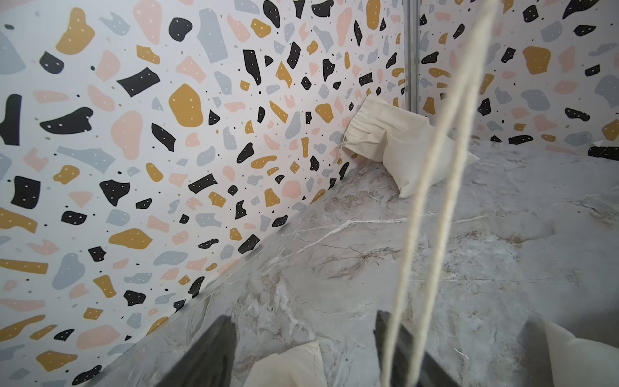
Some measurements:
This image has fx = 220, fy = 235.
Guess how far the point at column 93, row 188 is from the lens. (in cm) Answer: ~34.1 cm
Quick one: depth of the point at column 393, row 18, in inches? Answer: ~22.9 in
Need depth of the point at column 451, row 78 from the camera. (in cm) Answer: ~61.0 cm
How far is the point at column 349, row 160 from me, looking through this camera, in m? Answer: ~0.666 m
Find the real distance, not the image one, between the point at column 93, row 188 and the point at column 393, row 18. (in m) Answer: ~0.759 m
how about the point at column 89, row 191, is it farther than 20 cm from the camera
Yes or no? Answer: Yes
